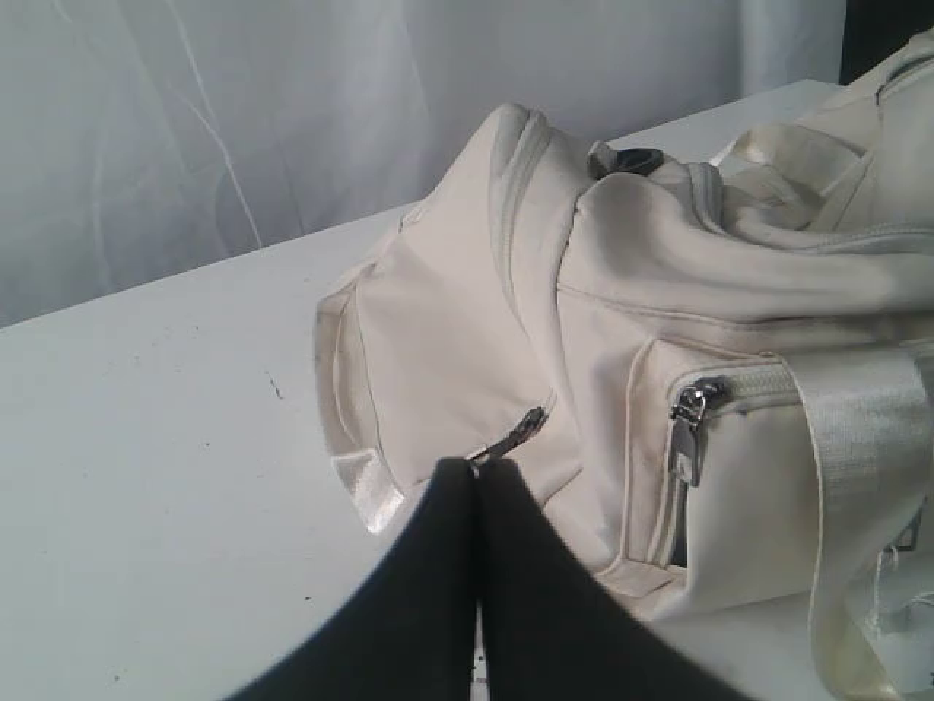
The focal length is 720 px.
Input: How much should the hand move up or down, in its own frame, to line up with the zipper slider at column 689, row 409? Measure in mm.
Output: Shift 26 mm down.
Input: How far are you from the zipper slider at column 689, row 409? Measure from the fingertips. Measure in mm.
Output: It's 110 mm.
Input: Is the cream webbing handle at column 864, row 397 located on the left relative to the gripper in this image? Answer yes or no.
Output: no
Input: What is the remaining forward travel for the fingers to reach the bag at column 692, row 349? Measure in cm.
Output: Still 9.7 cm.
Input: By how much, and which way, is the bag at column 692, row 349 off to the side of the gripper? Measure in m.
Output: About 0.066 m right.
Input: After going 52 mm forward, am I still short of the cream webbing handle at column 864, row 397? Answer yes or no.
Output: yes
